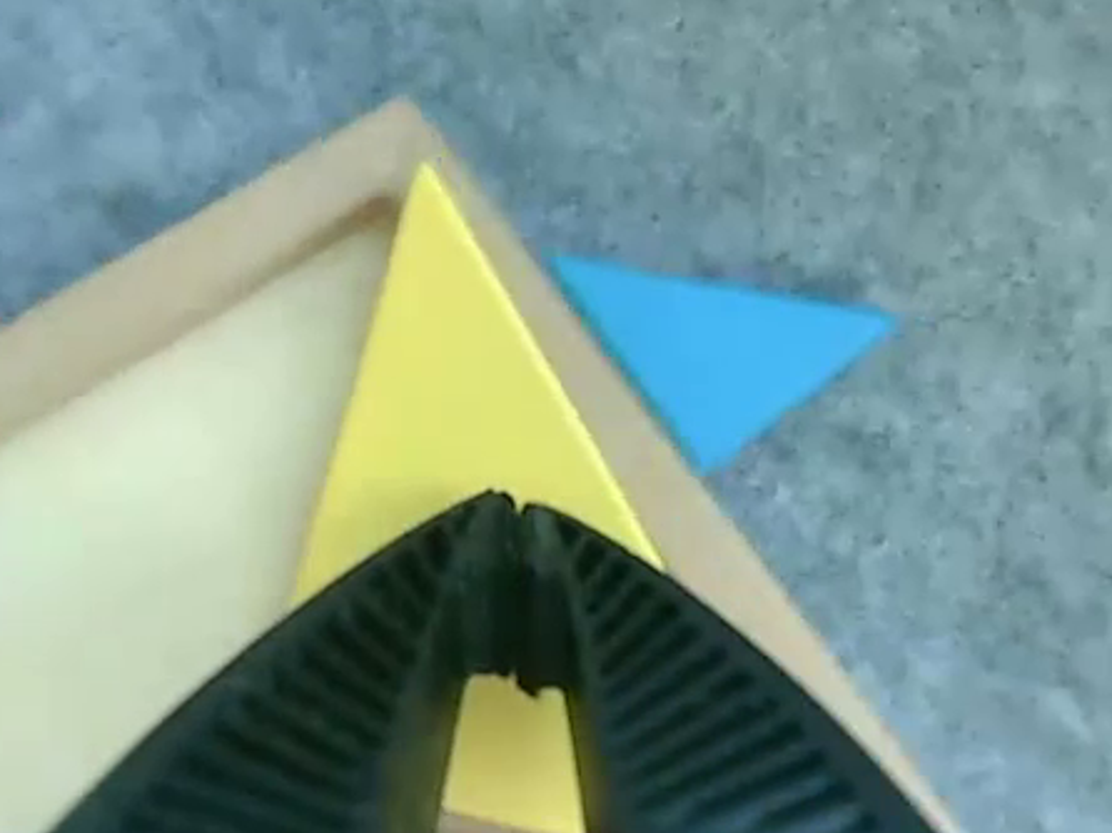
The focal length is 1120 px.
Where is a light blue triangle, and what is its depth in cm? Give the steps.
Pixel: (719, 355)
Edge pixels: (691, 463), (723, 284)
Size in pixels = sqrt((723 - 691)^2 + (463 - 284)^2) = 182 px
Actual size ≈ 2.3 cm
Depth = focal length * actual size / size in pixels = 1120 * 2.3 / 182 = 14.2 cm
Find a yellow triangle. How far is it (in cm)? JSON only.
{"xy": [457, 410], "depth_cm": 12.0}
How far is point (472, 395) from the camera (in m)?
0.12
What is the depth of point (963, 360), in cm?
14.9
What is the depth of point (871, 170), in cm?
15.3
